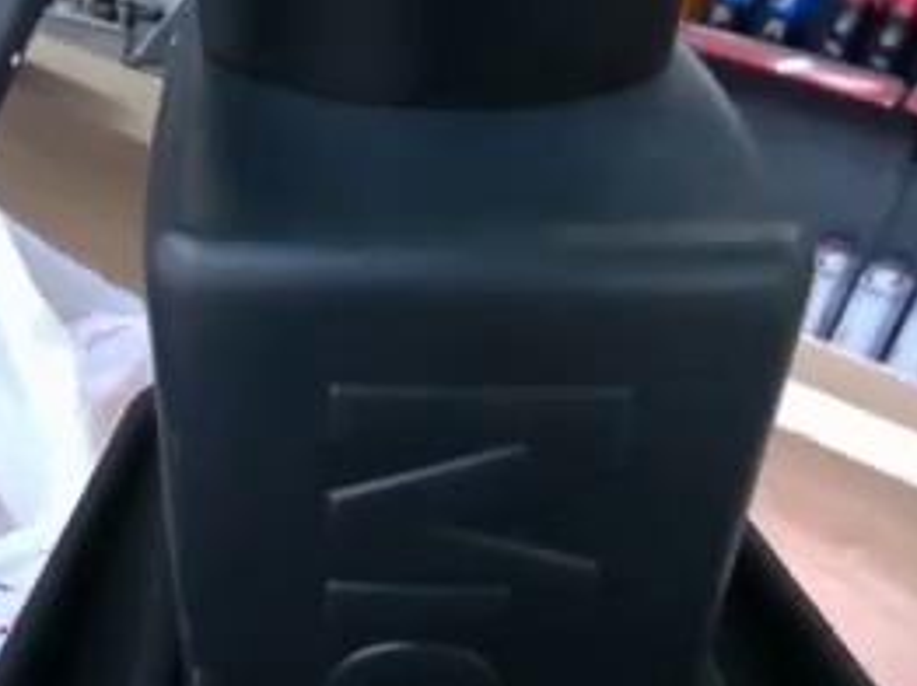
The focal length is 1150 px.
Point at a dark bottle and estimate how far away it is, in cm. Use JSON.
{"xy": [449, 523], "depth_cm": 6.4}
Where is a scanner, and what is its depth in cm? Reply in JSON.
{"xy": [428, 649], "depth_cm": 7.0}
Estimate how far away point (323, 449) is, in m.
0.061
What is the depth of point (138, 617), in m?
0.090
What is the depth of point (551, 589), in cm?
6.7
